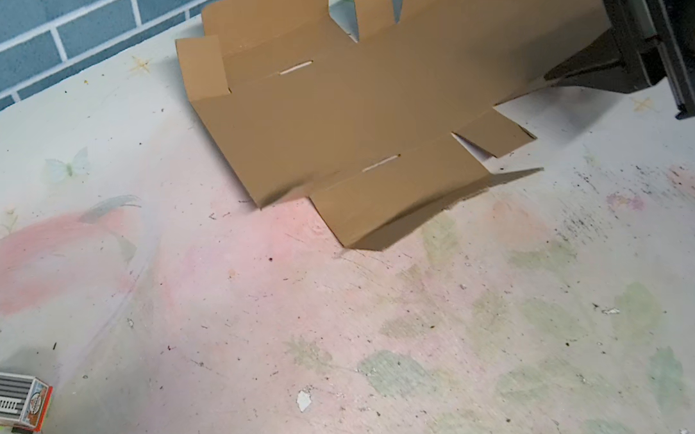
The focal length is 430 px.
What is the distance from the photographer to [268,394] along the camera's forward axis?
280 mm

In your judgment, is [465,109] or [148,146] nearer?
[148,146]

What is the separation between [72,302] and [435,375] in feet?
0.890

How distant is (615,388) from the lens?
1.080 feet

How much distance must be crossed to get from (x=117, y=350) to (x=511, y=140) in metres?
0.384

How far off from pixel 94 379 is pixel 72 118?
0.266 metres

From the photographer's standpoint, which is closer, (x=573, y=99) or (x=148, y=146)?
(x=148, y=146)

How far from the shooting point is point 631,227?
0.415 meters

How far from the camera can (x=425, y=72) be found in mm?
496

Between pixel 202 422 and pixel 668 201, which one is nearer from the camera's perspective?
pixel 202 422

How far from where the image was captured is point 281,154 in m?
0.404

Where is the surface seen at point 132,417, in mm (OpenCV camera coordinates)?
(-142, 125, 252)

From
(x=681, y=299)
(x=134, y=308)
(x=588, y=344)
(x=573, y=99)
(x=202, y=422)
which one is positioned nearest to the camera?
(x=202, y=422)

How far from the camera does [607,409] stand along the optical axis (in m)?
0.319

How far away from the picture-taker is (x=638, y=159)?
0.461m

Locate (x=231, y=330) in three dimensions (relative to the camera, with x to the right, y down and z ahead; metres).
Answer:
(-0.085, 0.078, 0.301)

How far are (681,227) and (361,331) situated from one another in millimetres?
273

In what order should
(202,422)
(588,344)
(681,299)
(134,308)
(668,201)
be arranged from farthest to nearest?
(668,201) > (681,299) > (588,344) > (134,308) > (202,422)

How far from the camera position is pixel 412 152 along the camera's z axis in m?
0.429

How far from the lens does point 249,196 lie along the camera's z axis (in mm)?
375

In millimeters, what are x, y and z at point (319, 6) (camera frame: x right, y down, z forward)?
(-38, -218, 524)

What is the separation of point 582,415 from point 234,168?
0.996 ft

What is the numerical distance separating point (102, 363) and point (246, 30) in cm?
35.8
